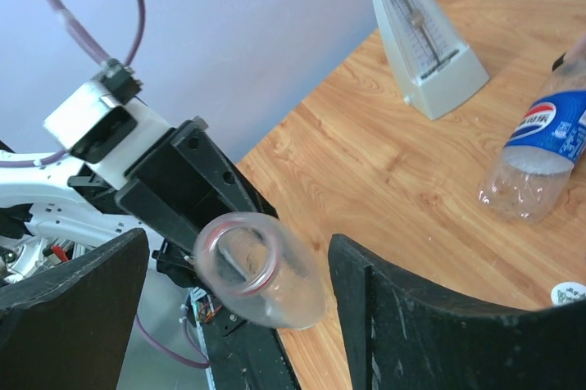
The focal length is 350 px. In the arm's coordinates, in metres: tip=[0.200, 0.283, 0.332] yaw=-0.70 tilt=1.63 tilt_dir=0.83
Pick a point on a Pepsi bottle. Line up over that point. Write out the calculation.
Pepsi bottle: at (529, 174)
Where the gripper would land: (237, 237)
Gap right in the picture ≈ 0.147 m
Gap up in the picture ≈ 0.163 m
Picture right, in the arm's axes = (cos(yaw), sin(yaw)) = (cos(-0.70), sin(-0.70)) = (0.765, -0.644)
Picture up, in the arm's axes = (-sin(yaw), cos(yaw)) = (0.644, 0.765)
Move = gap right × picture right + gap up × picture up = 0.147 × (0.765, -0.644) + 0.163 × (0.644, 0.765) = (0.217, 0.030) m
Goal = tip + move = (0.200, 0.283) + (0.217, 0.030) = (0.417, 0.313) m
Distance to move = √(0.217² + 0.030²) = 0.219 m
Lined up already (within 0.02 m)? 0.219 ≥ 0.02, so no
